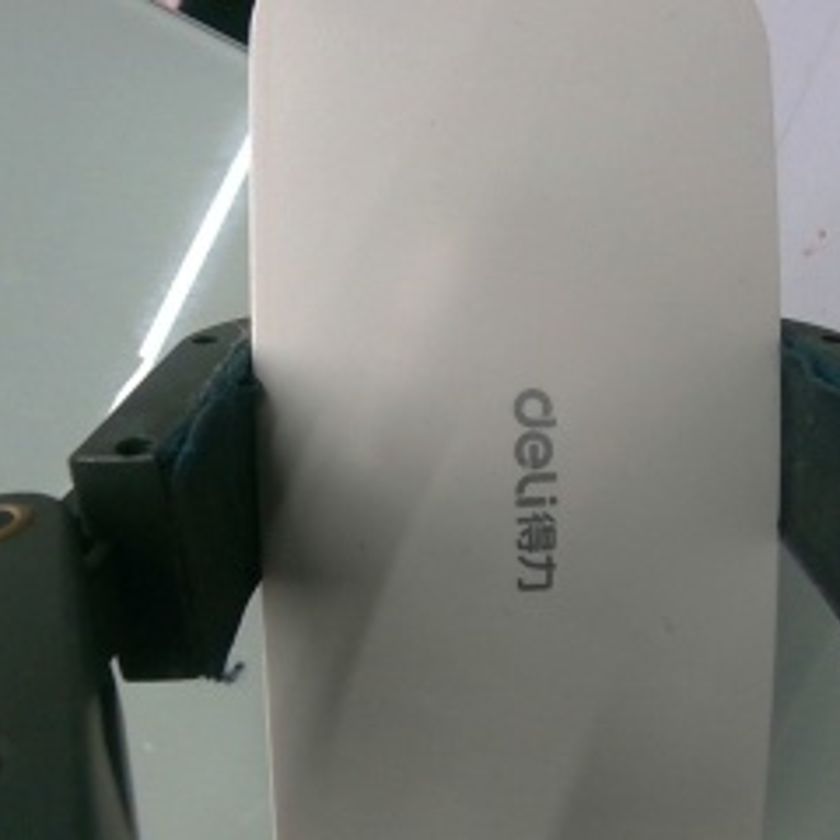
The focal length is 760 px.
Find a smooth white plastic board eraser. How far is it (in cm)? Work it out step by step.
Pixel: (516, 313)
Edges: (264, 420), (775, 420)
Span in the image = 775 − 264 = 511 px
Physical span ≈ 6.4 cm
Distance from the camera = focal length × physical span ÷ span in the image = 760 × 6.4 ÷ 511 = 9.5 cm
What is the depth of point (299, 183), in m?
0.09
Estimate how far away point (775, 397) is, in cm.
9.5
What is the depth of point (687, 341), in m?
0.09
